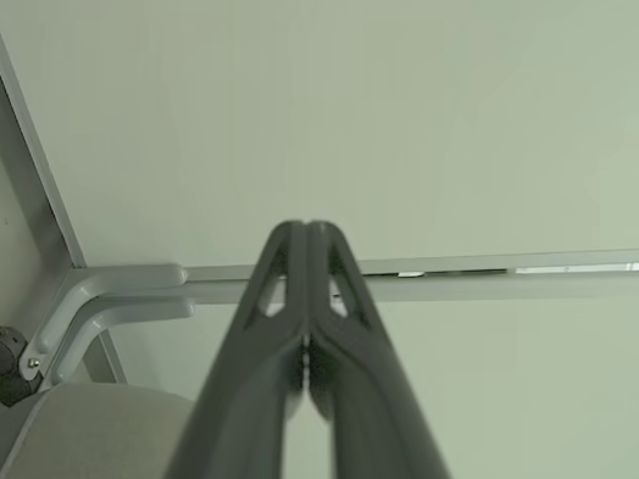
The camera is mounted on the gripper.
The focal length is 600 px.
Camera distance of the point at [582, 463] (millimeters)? From the viewpoint of this photo, the point at [582, 463] is 1166 millimeters away.
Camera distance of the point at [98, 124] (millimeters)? From the viewpoint of this photo, the point at [98, 124] is 780 millimeters away.
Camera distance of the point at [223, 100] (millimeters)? From the viewpoint of this photo, the point at [223, 100] is 755 millimeters away.
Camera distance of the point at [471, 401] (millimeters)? From the viewpoint of this photo, the point at [471, 401] is 1080 millimeters away.
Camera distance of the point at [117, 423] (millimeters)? From the viewpoint of this photo, the point at [117, 423] is 694 millimeters away.
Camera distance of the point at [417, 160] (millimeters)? From the viewpoint of this photo, the point at [417, 160] is 804 millimeters away.
